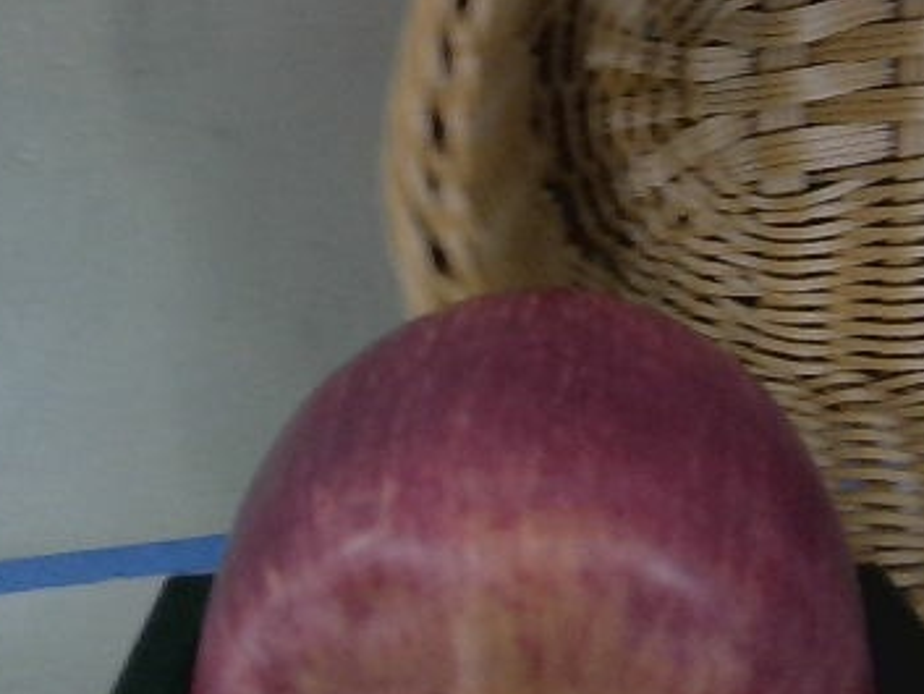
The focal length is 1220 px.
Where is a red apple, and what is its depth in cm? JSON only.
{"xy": [540, 569], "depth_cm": 12.8}
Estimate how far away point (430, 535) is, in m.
0.131
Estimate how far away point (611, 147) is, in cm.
29.6
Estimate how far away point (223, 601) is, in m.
0.138
